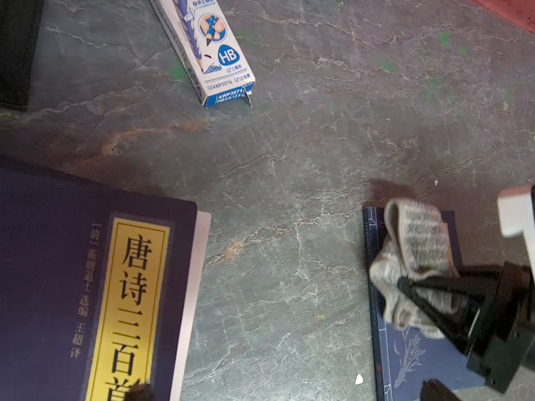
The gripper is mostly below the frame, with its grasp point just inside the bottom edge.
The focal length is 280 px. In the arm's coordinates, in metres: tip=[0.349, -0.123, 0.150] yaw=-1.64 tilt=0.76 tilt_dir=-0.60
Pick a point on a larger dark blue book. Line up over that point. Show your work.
Larger dark blue book: at (44, 267)
Going straight down, the gripper lands at: (209, 334)
Error right in the picture ≈ -0.090 m
Error up in the picture ≈ 0.042 m
Picture right, in the arm's axes = (cos(yaw), sin(yaw)) = (cos(-1.64), sin(-1.64)) = (-0.069, -0.998)
Picture up, in the arm's axes = (-sin(yaw), cos(yaw)) = (0.998, -0.069)
Move = error right · picture right + error up · picture up = -0.090 · (-0.069, -0.998) + 0.042 · (0.998, -0.069) = (0.048, 0.087) m
Target = tip + move = (0.349, -0.123) + (0.048, 0.087) = (0.397, -0.036) m
Distance to move = √(0.048² + 0.087²) = 0.099 m
Lined up to begin with (within 0.02 m)? 0.099 ≥ 0.02, so no
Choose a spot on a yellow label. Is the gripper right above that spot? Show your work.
Yellow label: at (139, 241)
Going straight down, the gripper lands at: (209, 334)
Error right in the picture ≈ -0.050 m
Error up in the picture ≈ 0.054 m
Picture right, in the arm's axes = (cos(yaw), sin(yaw)) = (cos(-1.64), sin(-1.64)) = (-0.069, -0.998)
Picture up, in the arm's axes = (-sin(yaw), cos(yaw)) = (0.998, -0.069)
Move = error right · picture right + error up · picture up = -0.050 · (-0.069, -0.998) + 0.054 · (0.998, -0.069) = (0.057, 0.046) m
Target = tip + move = (0.349, -0.123) + (0.057, 0.046) = (0.406, -0.077) m
Distance to move = √(0.057² + 0.046²) = 0.073 m
Lined up (within 0.02 m)? 0.073 ≥ 0.02, so no
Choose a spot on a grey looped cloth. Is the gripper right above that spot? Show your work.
Grey looped cloth: at (414, 255)
Going straight down, the gripper lands at: (209, 334)
Error right in the picture ≈ 0.178 m
Error up in the picture ≈ 0.060 m
Picture right, in the arm's axes = (cos(yaw), sin(yaw)) = (cos(-1.64), sin(-1.64)) = (-0.069, -0.998)
Picture up, in the arm's axes = (-sin(yaw), cos(yaw)) = (0.998, -0.069)
Move = error right · picture right + error up · picture up = 0.178 · (-0.069, -0.998) + 0.060 · (0.998, -0.069) = (0.048, -0.182) m
Target = tip + move = (0.349, -0.123) + (0.048, -0.182) = (0.397, -0.305) m
Distance to move = √(0.048² + (-0.182)²) = 0.188 m
Lined up (within 0.02 m)? 0.188 ≥ 0.02, so no
